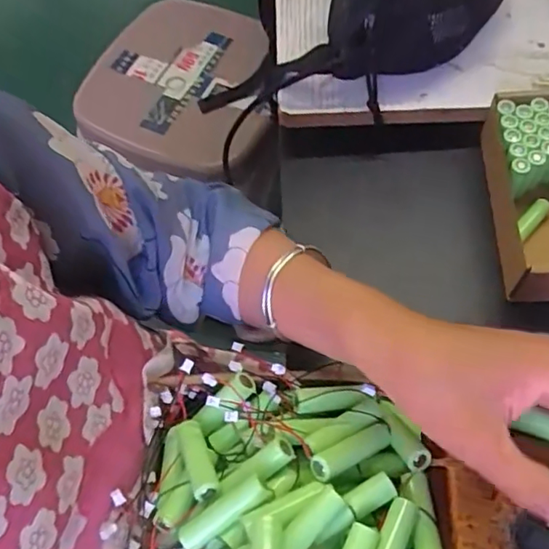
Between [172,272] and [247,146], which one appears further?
[247,146]

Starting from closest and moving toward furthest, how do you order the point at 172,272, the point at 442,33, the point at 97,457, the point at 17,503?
the point at 17,503 < the point at 97,457 < the point at 172,272 < the point at 442,33

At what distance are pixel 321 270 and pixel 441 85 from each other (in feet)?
0.794

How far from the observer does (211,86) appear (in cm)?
85.3

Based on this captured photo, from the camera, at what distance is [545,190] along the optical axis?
45.7 cm

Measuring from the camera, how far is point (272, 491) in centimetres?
29.1

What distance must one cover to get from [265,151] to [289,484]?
632 mm

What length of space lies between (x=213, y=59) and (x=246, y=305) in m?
0.622

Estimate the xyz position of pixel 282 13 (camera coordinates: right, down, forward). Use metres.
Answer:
(0.008, -0.234, 0.522)

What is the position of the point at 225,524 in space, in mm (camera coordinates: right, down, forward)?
(-24, 124, 282)

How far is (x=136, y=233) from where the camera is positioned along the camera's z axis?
334 millimetres

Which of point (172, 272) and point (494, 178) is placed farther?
point (494, 178)

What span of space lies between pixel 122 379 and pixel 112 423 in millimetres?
24

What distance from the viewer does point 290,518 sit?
0.898 ft

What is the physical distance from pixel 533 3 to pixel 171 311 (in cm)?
43.7

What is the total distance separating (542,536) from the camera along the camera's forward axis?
0.864 ft

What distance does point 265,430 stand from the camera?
0.319m

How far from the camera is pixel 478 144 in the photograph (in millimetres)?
479

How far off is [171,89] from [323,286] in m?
0.642

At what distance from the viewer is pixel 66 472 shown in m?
0.253

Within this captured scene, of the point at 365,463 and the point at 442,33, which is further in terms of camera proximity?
the point at 442,33

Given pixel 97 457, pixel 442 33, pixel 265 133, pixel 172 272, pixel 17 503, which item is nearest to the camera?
pixel 17 503

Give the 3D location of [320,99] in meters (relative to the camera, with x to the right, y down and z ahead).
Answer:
(0.038, -0.144, 0.475)
